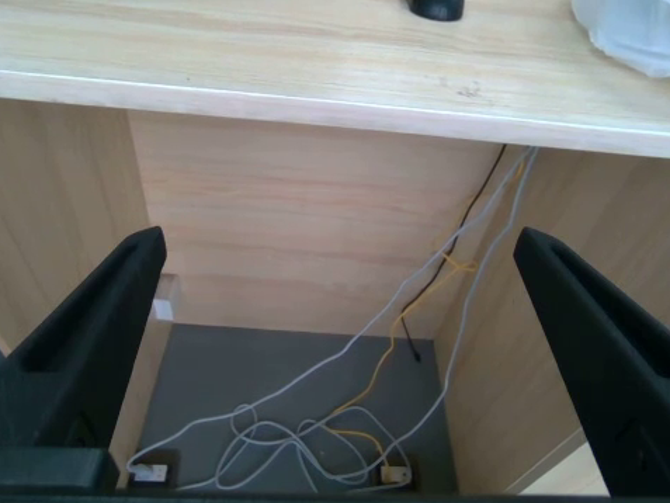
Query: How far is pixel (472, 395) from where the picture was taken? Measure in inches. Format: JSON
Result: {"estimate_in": 42.1}
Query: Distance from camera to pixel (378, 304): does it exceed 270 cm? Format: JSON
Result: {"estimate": false}
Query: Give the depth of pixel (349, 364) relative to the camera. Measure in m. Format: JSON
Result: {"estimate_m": 1.270}
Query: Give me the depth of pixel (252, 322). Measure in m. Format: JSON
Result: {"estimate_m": 1.299}
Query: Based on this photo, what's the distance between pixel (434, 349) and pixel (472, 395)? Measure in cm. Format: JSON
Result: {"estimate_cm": 26.4}
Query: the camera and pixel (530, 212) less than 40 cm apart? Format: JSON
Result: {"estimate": false}
